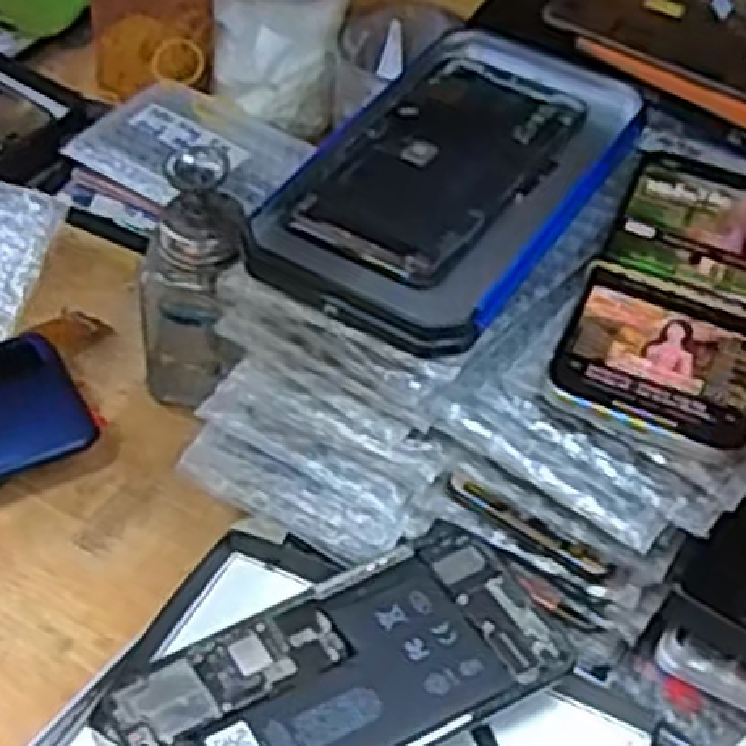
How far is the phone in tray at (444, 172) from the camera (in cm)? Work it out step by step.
Edges: (544, 54), (331, 316)
Physical size ~ 13.2 cm
Size in the image = sqrt((544 - 331)**2 + (316 - 54)**2) = 338 px
Focal length ~ 1150 px
Depth = focal length * physical size / size in the image = 1150 * 13.2 / 338 = 44.9 cm
